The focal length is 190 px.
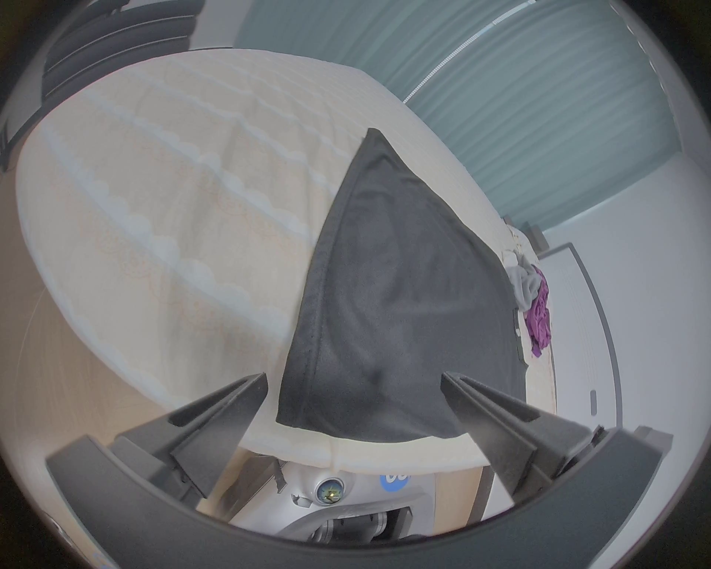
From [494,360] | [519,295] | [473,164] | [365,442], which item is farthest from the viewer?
[473,164]

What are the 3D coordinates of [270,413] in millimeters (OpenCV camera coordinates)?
(-52, 80, 99)

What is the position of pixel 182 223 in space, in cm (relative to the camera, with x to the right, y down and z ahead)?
(-11.3, -4.0, 9.7)

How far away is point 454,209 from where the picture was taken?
1.452ft

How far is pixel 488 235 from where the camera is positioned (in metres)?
0.597

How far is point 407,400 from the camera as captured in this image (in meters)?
0.151

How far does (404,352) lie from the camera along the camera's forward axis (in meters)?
0.168

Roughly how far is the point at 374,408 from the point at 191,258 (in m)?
0.167

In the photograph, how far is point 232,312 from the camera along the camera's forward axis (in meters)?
0.105

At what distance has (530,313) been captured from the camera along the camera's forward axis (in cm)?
56.0

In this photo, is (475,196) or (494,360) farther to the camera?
(475,196)

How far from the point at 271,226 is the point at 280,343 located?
0.087 meters

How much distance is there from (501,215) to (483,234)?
1499 millimetres

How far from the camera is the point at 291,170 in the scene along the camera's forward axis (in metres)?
0.170

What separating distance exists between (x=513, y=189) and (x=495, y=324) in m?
1.713

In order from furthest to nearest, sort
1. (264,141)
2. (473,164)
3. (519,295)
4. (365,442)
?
1. (473,164)
2. (519,295)
3. (264,141)
4. (365,442)

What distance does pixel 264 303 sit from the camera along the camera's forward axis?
119mm

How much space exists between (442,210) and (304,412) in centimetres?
39.6

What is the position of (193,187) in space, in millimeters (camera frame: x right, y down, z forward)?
(-119, -71, 107)

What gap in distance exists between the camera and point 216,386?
0.284 ft

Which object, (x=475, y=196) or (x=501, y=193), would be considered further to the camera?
(x=501, y=193)

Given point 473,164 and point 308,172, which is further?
point 473,164

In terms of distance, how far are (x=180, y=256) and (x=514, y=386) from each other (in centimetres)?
58.7
